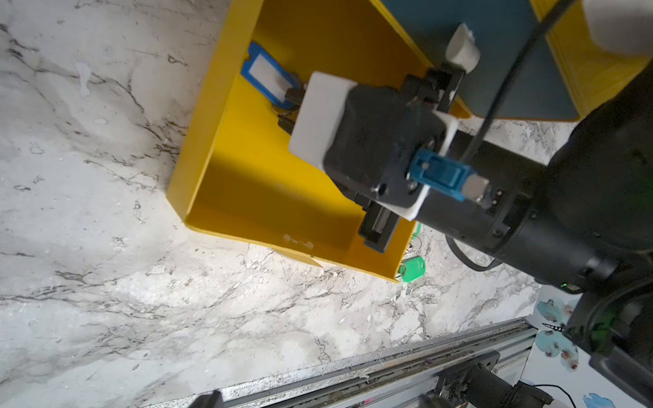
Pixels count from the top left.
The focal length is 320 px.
- distance from camera to the surface at column 95, row 375: 20.1 cm
- true distance the surface at column 223, row 338 to the surface at column 38, row 332: 11.9 cm
- closer to camera (the surface at column 82, row 403 vs the surface at column 223, row 338): The surface at column 82, row 403
- camera depth of the surface at column 3, row 77: 15.5 cm
- est. distance the surface at column 95, row 375 to the surface at column 82, row 403: 1.9 cm
- the surface at column 16, row 152 distance to camera: 16.2 cm
- distance the surface at column 16, row 152 to the surface at column 2, row 136: 0.8 cm
- sensor-to-surface at column 2, row 136 distance: 15.8 cm
